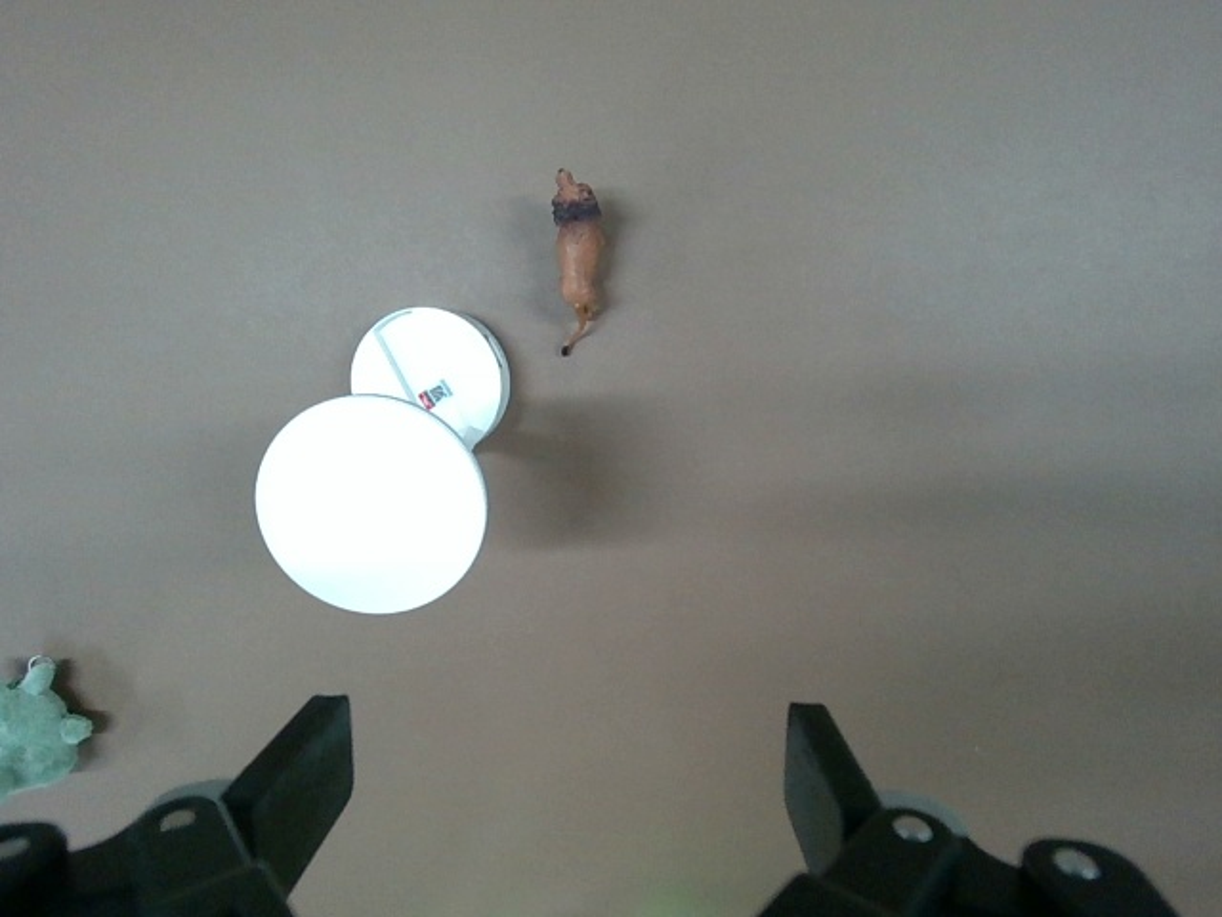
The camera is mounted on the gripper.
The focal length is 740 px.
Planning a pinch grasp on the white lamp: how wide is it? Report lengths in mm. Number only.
104
